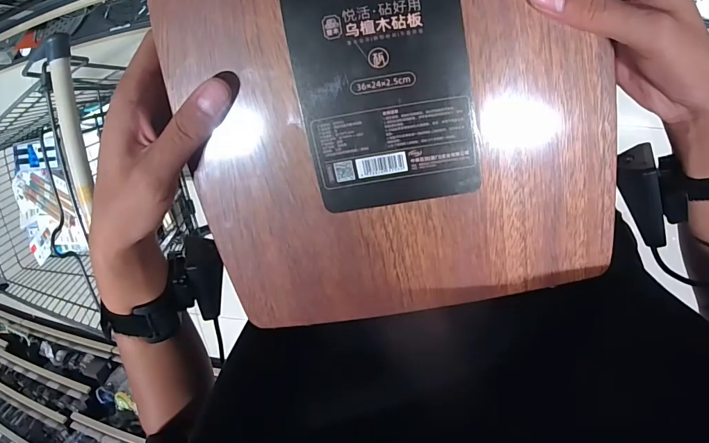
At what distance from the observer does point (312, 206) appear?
23.3 cm

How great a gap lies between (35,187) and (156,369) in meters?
0.907

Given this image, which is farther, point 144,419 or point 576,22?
point 144,419

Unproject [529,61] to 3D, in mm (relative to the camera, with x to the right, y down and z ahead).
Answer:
(85, -80, 187)

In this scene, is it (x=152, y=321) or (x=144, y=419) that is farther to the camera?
(x=144, y=419)

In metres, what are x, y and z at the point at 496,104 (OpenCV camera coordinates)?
(0.070, -0.059, 0.199)

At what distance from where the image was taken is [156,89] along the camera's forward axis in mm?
208

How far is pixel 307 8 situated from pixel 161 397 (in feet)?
1.008

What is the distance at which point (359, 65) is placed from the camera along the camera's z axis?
19.8cm

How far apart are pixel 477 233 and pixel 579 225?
0.062m

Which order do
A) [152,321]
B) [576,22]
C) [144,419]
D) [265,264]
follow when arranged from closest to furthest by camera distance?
1. [576,22]
2. [265,264]
3. [152,321]
4. [144,419]

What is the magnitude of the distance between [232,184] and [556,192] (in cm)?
18.0

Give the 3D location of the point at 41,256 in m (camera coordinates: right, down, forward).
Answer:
(-0.836, 0.101, 0.899)

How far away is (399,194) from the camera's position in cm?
22.6

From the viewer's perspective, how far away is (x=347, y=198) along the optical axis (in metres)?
0.229

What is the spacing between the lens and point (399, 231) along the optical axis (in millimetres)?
236

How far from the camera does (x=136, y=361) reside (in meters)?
0.295

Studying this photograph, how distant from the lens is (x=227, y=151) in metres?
0.224

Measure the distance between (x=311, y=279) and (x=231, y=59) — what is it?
0.134m

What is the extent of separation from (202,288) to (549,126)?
10.79 inches

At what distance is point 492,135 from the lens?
0.206 m

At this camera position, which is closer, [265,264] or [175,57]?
[175,57]

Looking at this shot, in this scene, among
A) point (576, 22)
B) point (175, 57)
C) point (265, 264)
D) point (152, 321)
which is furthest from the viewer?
point (152, 321)
